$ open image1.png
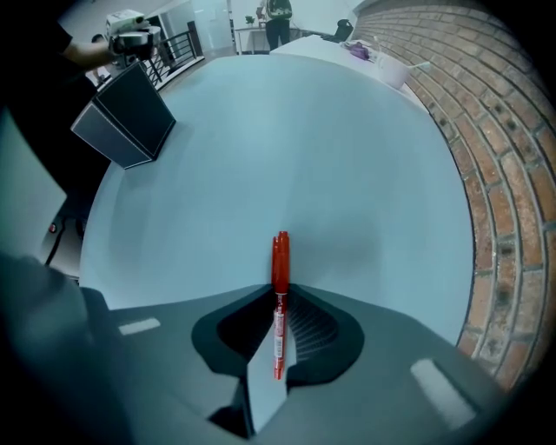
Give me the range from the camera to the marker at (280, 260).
11.6 centimeters
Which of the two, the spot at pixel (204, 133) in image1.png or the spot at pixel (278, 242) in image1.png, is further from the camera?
The spot at pixel (204, 133) in image1.png
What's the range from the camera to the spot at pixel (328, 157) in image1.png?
13.3 centimeters
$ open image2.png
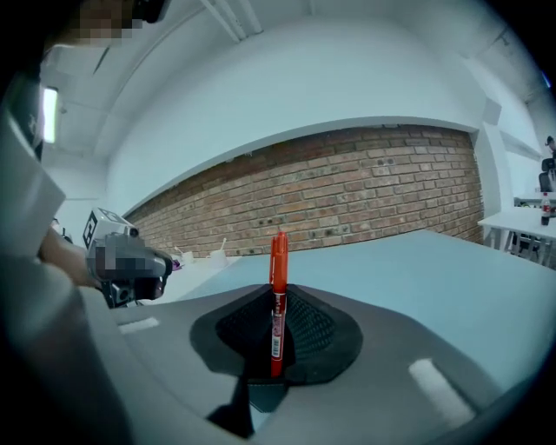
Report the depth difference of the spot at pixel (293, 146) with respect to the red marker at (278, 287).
60.8 centimeters
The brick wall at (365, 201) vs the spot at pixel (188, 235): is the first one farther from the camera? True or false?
False
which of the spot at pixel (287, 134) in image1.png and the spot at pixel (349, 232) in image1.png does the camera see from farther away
The spot at pixel (287, 134) in image1.png
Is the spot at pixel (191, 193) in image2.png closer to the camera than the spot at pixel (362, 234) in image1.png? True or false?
False
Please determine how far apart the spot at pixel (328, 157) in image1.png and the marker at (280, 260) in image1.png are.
12.1 centimeters
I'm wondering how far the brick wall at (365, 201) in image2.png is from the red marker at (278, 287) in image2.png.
73.2 centimeters
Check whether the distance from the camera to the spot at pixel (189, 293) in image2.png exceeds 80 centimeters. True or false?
False
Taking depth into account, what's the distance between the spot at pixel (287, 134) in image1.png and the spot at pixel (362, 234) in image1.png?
13.9 centimeters
